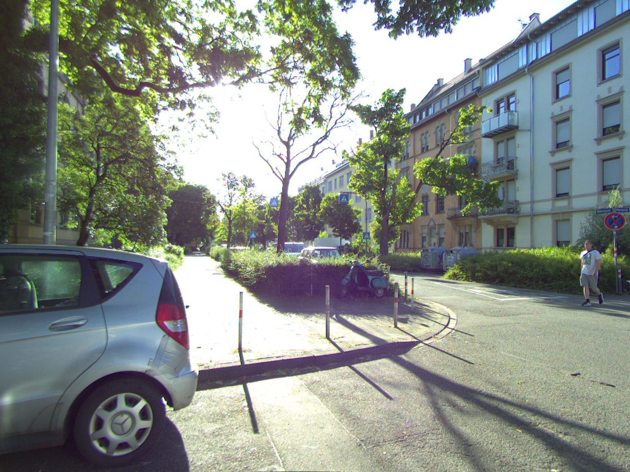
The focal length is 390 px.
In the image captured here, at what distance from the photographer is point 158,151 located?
70.8 feet

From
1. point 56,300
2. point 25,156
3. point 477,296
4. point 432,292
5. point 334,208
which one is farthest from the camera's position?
point 334,208

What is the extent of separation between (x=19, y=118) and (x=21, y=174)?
3.84 feet

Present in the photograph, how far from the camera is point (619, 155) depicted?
23.5m

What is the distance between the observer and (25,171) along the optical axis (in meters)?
8.12

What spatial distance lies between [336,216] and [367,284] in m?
28.0

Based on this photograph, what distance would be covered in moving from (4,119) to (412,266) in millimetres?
22297

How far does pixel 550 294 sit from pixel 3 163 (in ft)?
52.0

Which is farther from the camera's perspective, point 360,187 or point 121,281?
point 360,187

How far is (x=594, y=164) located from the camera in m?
25.0

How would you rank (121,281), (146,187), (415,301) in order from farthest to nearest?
(146,187) → (415,301) → (121,281)

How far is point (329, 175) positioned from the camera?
73.3 m

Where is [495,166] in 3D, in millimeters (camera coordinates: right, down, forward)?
(14981, -5575, 32884)

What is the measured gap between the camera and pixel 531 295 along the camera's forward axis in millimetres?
13034

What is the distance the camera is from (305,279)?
451 inches

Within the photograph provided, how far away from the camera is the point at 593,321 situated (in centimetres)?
815

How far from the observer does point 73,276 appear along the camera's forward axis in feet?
9.36

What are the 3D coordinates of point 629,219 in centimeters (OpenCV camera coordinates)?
(1275, -65, 1620)

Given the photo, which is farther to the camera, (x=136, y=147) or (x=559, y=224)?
(x=559, y=224)

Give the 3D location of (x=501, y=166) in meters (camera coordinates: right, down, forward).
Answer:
(15.21, -5.50, 32.32)

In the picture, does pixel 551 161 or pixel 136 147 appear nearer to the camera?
pixel 136 147

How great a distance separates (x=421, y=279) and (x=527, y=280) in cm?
449

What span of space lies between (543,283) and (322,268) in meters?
9.69
